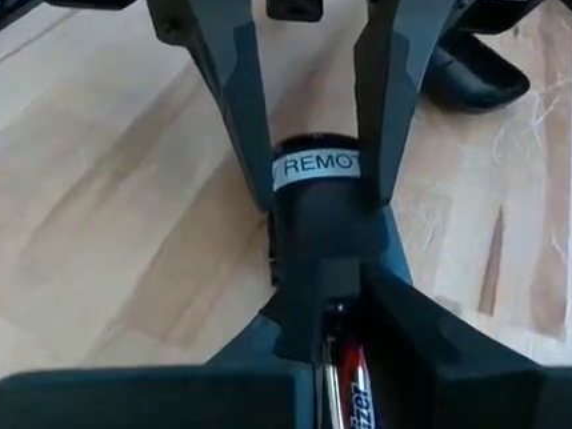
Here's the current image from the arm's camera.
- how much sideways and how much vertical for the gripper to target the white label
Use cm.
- Left: 0.6 centimeters, then up: 1.9 centimeters.
